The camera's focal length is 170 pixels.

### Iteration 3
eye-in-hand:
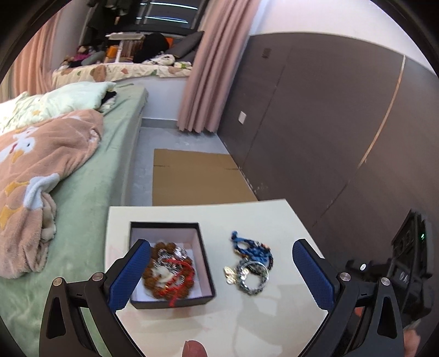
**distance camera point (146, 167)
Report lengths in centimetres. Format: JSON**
{"estimate_cm": 108.3}


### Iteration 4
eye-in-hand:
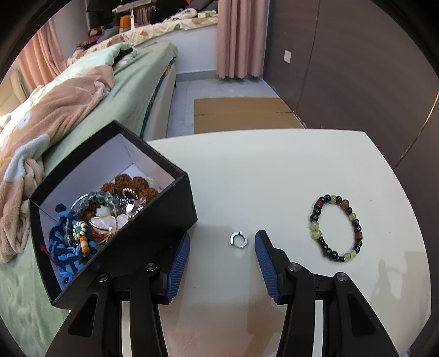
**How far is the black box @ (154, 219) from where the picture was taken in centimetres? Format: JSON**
{"estimate_cm": 8.4}


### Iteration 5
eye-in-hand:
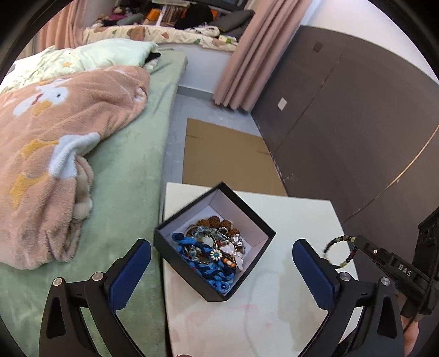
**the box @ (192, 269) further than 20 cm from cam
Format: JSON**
{"estimate": false}

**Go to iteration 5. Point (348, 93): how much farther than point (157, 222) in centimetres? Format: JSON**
{"estimate_cm": 38.5}

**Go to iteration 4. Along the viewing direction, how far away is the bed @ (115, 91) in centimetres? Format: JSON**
{"estimate_cm": 32.4}

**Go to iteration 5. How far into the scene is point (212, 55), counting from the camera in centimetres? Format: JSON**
{"estimate_cm": 116.3}

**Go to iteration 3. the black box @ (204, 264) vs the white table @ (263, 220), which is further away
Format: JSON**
{"estimate": "white table"}

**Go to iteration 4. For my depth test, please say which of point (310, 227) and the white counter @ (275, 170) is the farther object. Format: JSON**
{"estimate": "white counter @ (275, 170)"}

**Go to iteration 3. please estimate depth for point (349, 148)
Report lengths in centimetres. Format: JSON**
{"estimate_cm": 54.7}

